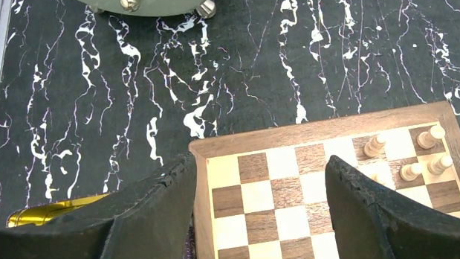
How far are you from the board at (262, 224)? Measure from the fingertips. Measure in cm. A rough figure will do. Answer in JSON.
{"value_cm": 19}
